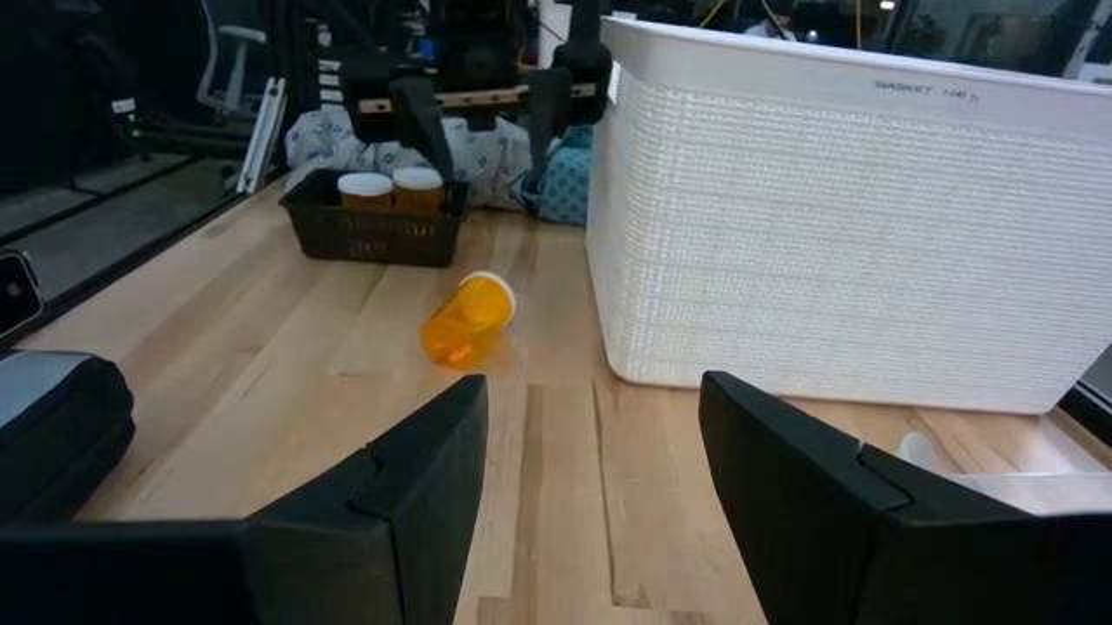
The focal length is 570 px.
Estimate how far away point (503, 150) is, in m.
0.61
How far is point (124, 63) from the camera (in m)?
0.70
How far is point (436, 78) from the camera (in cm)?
39.5
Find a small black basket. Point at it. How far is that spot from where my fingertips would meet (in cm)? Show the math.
Where the fingertips would meet: at (606, 409), depth ≈ 10.9 cm
Small black basket: at (400, 236), depth ≈ 48.6 cm
Ahead = object depth - fingertip depth = 48.6 - 10.9 = 37.7 cm
Right of the fingertips ≈ -14.0 cm
Down from the fingertips ≈ -8.4 cm
Total distance = √(ahead² + right² + down²) = √(37.7² + (-14.0)² + (-8.4)²) = 41.1 cm
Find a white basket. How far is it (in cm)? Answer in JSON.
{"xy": [852, 224], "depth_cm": 32.3}
